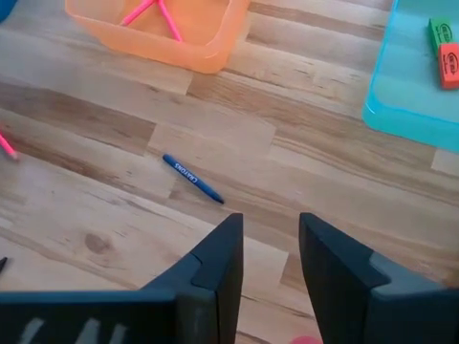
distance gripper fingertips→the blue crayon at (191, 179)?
Distance is 9.7 in.
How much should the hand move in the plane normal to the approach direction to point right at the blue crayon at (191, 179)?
You'd move 2.8 in left and 2.8 in down.
